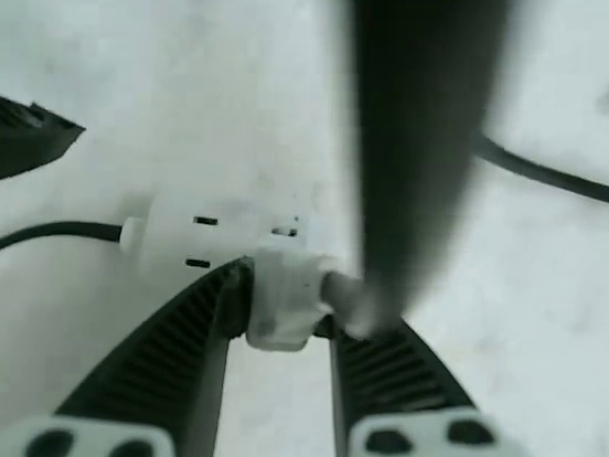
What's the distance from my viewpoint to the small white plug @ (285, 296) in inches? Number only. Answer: 4.7
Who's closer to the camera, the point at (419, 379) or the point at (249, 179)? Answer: point at (419, 379)
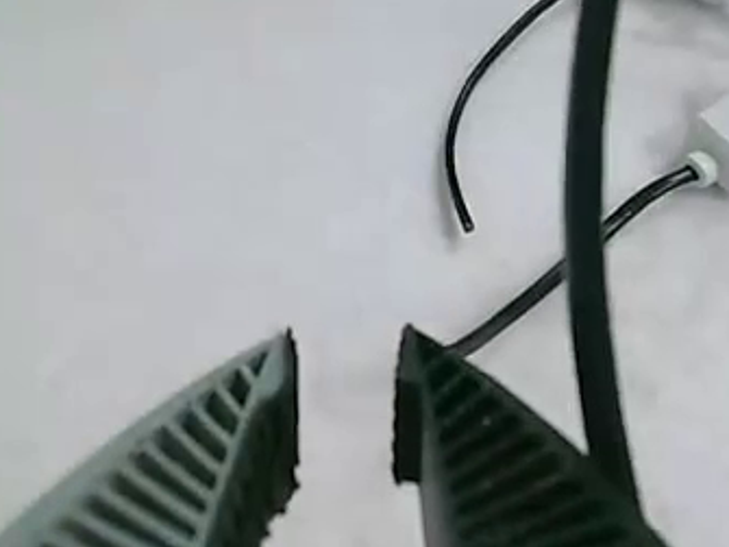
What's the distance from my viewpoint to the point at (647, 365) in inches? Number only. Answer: 10.0
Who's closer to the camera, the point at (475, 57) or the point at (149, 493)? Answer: point at (149, 493)
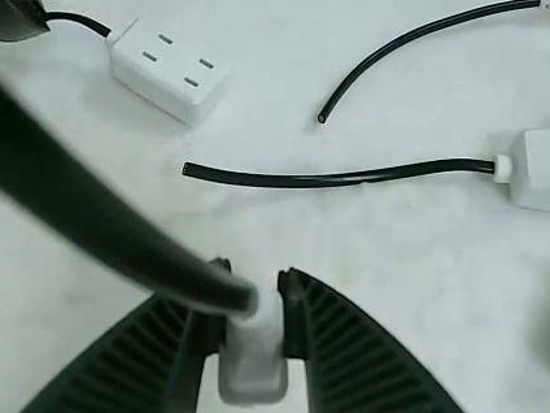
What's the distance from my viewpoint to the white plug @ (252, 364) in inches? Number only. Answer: 4.8
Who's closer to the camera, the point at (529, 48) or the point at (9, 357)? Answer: point at (9, 357)
